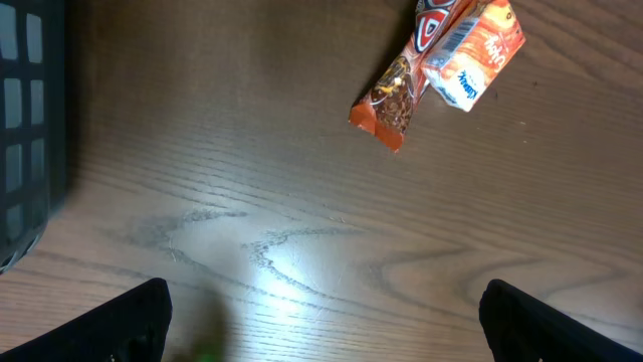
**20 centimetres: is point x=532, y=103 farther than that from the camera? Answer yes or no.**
Yes.

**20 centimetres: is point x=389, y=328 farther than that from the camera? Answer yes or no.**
Yes.

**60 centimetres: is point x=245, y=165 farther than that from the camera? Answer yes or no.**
No.

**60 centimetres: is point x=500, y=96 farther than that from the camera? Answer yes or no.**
No.

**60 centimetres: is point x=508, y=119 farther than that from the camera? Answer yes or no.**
No.

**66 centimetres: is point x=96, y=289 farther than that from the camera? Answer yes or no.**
No.

